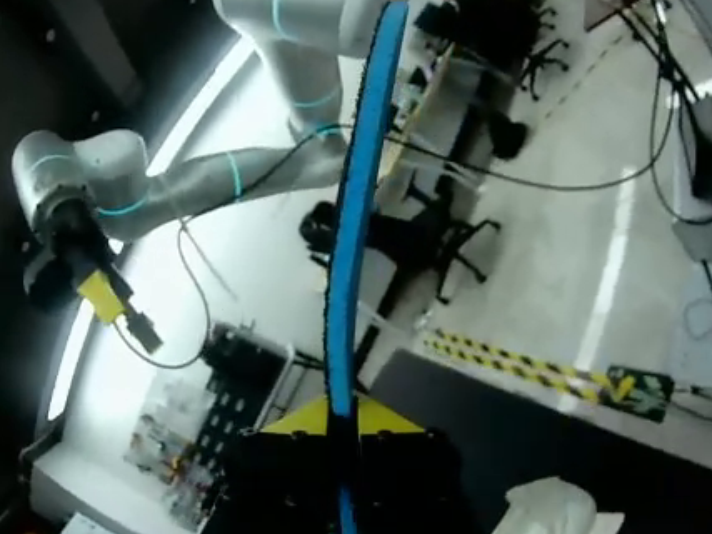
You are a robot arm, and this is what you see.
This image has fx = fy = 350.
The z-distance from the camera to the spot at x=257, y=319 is 3.0 m.
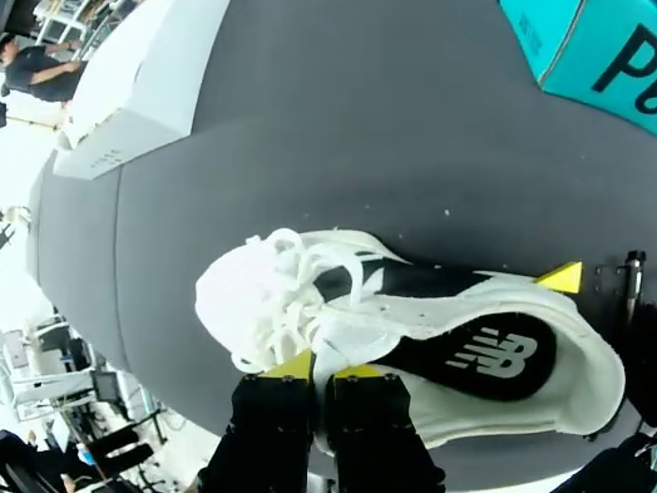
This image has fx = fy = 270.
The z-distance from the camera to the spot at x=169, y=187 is 0.3 m.
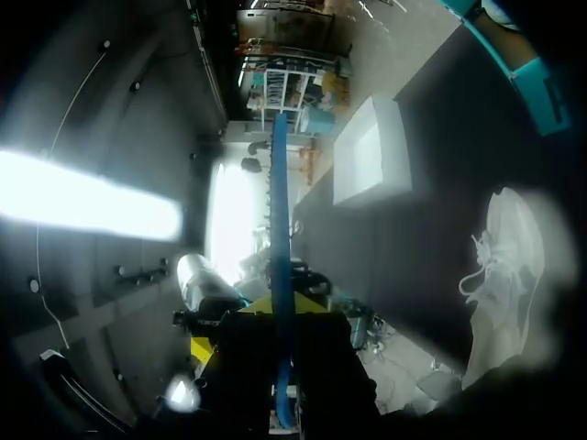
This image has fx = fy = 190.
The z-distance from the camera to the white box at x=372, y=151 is 0.5 m.
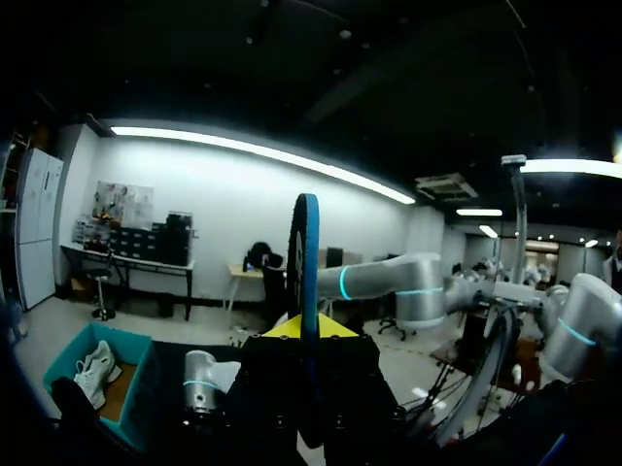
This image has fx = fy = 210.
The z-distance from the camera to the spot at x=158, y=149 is 2.3 m.
